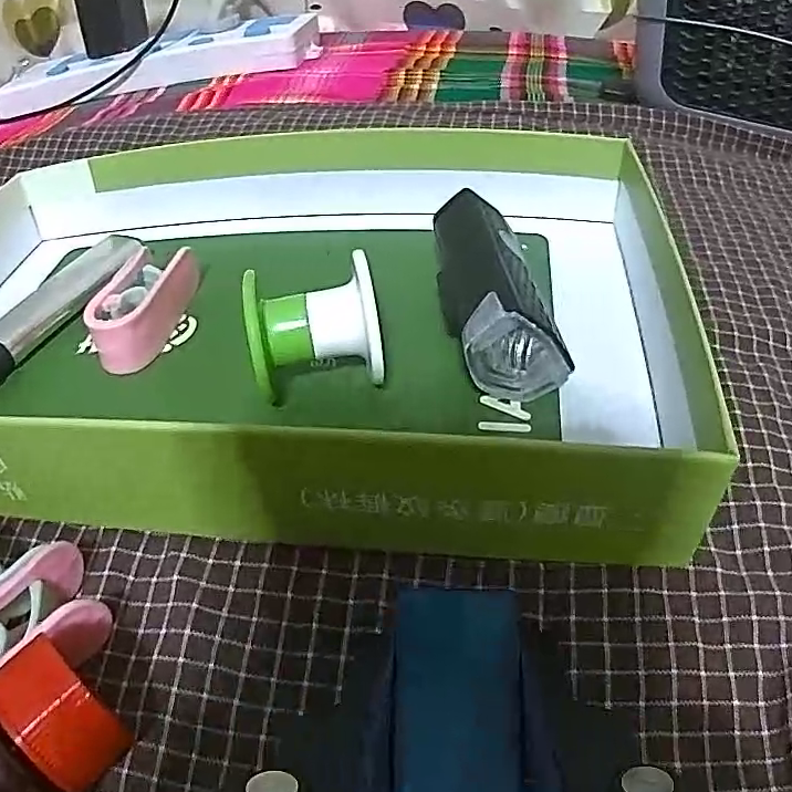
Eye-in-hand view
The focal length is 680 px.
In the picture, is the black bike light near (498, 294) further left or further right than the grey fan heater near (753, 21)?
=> Left.
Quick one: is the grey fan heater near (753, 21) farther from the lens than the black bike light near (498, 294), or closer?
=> Farther.
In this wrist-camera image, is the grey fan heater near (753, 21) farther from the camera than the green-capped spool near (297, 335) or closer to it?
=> Farther.
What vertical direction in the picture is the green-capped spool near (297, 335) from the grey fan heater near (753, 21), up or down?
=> Down.
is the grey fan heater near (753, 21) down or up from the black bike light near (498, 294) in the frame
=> Up.
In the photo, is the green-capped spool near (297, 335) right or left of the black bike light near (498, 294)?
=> Left.
